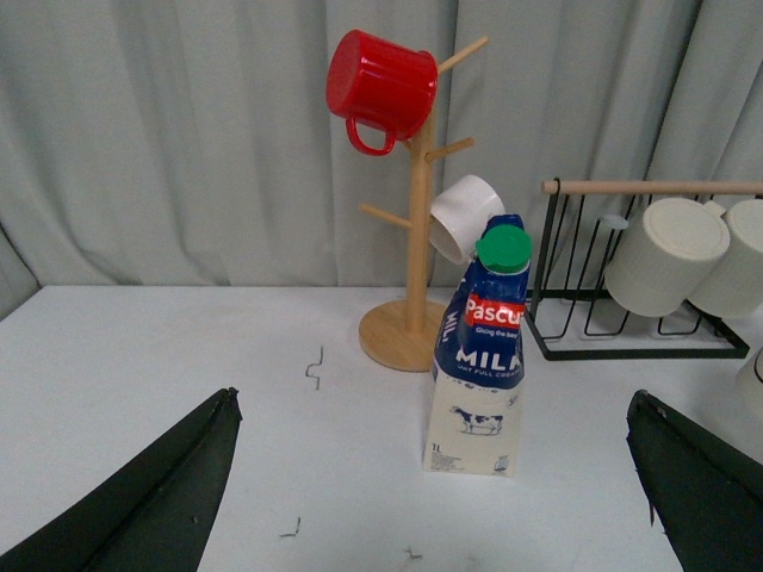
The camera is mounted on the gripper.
[request] is the cup at [379, 82] thinner than 14 centimeters across
(A) Yes
(B) No
[reply] A
[request] Quick one: depth of the cup at [379, 82]?
(A) 104.1 centimeters
(B) 36.0 centimeters
(C) 21.2 centimeters
(D) 61.3 centimeters
[reply] B
